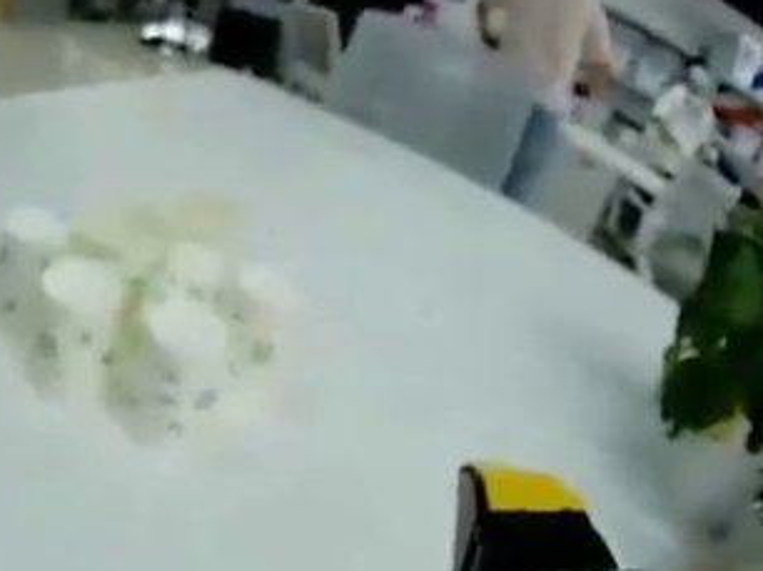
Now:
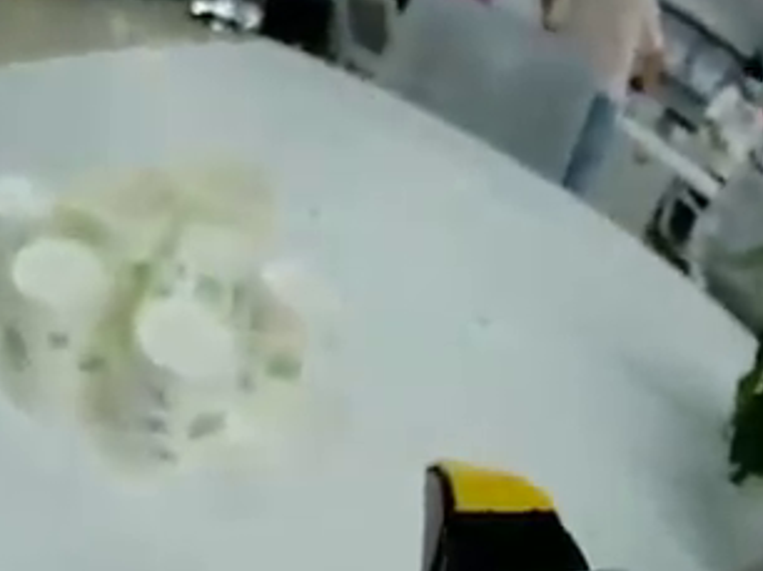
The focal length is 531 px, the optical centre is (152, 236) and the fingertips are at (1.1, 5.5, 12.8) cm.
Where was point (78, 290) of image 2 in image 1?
[99, 297]
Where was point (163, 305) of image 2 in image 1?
[162, 308]
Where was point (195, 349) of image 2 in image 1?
[201, 335]
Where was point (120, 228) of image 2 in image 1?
[122, 248]
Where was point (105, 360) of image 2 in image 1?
[116, 356]
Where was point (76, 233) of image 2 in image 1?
[90, 254]
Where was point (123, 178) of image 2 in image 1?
[114, 205]
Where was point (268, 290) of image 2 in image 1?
[245, 294]
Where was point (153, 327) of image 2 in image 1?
[164, 322]
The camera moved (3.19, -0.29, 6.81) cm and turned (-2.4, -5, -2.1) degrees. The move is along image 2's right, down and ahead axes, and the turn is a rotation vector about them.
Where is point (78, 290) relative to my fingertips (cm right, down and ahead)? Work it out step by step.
In image 1: (99, 297)
Lens distortion: small
Without the rotation = (99, 297) rotated by (2.4, 5, 2.1) degrees = (144, 273)
Shift in x = 144 − 78 = 66 px
Pixels from centre = 144 − 152 = -8 px
Depth = (focal length × move right − pixels from centre × move ahead) / shift = (531 × 3.19 − (-8) × 6.81) / 66 = (1693.89 − (-54.48)) / 66 = 1748.37 / 66 = 26.5 cm
Right of the camera = (x − centre x) × depth / focal length = (78 − 152) × 26.5 / 531 = -3.7 cm
Down from the camera = (y − centre y) × depth / focal length = (290 − 236) × 26.5 / 531 = 2.7 cm
From the fingertips = (right, down, depth) − fingertips = (-3.7, 2.7, 26.5) − (1.1, 5.5, 12.8) = (-4.8, -2.8, 13.7) cm
Between the fingers? no
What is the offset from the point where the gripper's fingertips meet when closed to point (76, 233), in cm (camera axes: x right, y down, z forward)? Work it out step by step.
In image 1: (90, 254)
Lens distortion: small
Without the rotation = (90, 254) rotated by (2.4, 5, 2.1) degrees = (136, 230)
Shift in x = 136 − 76 = 60 px
Pixels from centre = 136 − 152 = -16 px
Depth = (focal length × move right − pixels from centre × move ahead) / shift = (531 × 3.19 − (-16) × 6.81) / 60 = (1693.89 − (-108.96)) / 60 = 1802.85 / 60 = 30.0 cm
Right of the camera = (x − centre x) × depth / focal length = (76 − 152) × 30.0 / 531 = -4.3 cm
Down from the camera = (y − centre y) × depth / focal length = (233 − 236) × 30.0 / 531 = -0.2 cm
From the fingertips = (right, down, depth) − fingertips = (-4.3, -0.2, 30.0) − (1.1, 5.5, 12.8) = (-5.4, -5.7, 17.2) cm
Between the fingers? no
